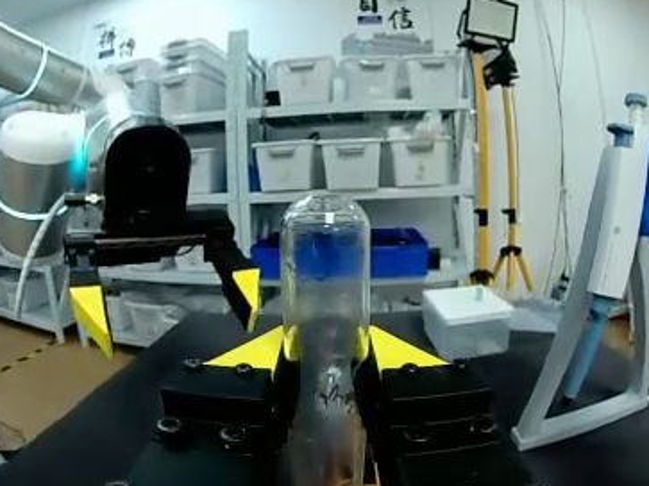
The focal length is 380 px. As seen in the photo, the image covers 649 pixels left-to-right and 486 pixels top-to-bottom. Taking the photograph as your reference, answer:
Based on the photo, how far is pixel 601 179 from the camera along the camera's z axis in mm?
243

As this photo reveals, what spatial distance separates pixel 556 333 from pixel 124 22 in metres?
3.158

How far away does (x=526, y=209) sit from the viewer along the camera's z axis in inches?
87.63

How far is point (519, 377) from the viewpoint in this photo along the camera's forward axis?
40.1 cm

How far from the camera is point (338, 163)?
5.535 feet

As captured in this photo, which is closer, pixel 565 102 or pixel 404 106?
pixel 404 106

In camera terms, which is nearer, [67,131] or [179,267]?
[67,131]

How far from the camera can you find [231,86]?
1735 millimetres

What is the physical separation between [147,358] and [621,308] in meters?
2.817

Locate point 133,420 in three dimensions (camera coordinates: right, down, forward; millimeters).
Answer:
(-210, 205, 348)

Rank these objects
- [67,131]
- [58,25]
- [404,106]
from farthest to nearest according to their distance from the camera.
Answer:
[58,25], [404,106], [67,131]

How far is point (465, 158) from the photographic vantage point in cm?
205.2

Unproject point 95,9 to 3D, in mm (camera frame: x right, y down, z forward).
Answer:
(-1924, -1843, 2243)

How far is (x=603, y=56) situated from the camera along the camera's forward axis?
2.008m

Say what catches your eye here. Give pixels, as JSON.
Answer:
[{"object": "clear glass test tube", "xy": [326, 284]}]

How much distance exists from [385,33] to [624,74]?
1.961m

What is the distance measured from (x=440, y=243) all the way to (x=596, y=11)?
7.434 ft

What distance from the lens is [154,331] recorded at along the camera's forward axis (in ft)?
6.471
